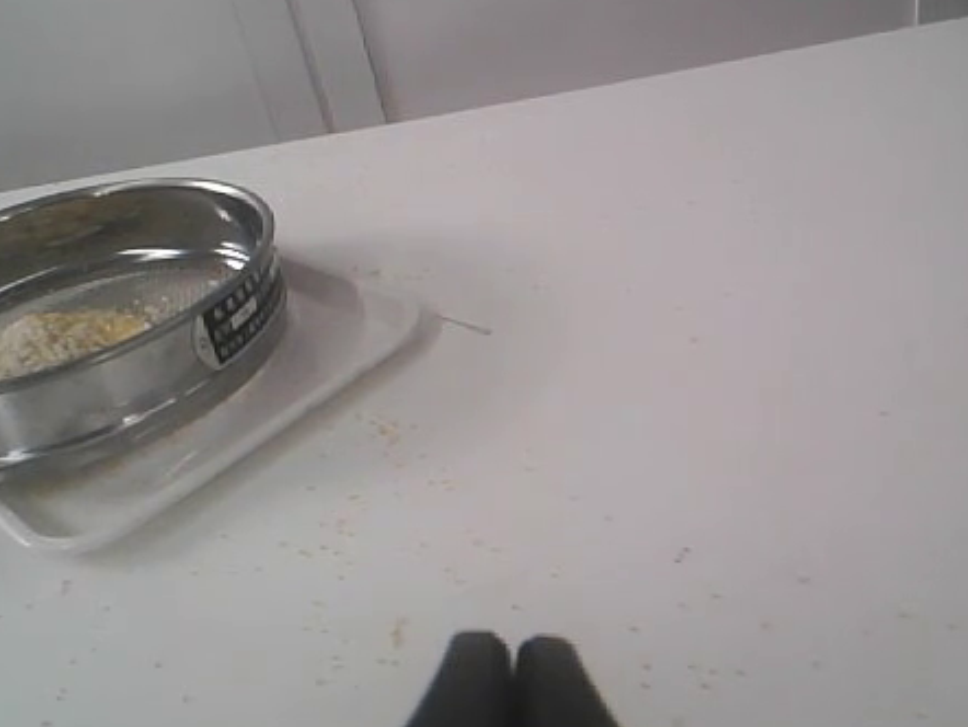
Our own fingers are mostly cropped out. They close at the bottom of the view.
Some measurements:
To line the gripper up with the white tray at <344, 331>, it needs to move 7.3 cm to the left.
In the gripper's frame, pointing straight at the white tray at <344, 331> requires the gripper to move down.
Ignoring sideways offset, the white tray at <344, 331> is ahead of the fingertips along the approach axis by 38.7 cm.
